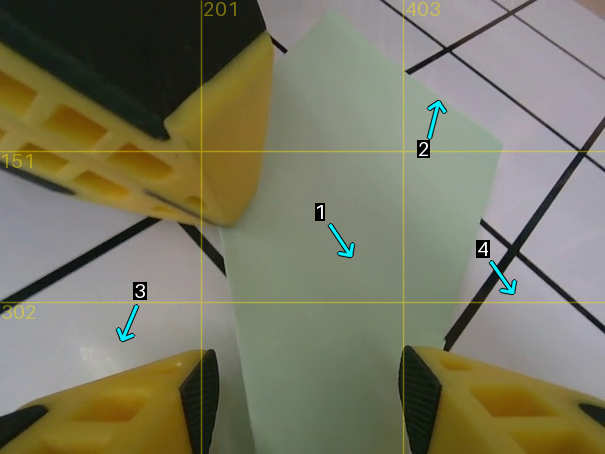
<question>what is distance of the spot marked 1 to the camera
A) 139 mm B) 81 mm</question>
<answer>A) 139 mm</answer>
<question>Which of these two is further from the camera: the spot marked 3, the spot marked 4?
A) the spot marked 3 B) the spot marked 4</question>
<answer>B) the spot marked 4</answer>
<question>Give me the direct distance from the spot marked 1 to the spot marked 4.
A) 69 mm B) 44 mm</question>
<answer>A) 69 mm</answer>
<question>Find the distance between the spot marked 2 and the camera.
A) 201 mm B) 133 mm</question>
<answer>A) 201 mm</answer>
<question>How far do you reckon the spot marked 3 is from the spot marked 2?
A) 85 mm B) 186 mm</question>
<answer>B) 186 mm</answer>
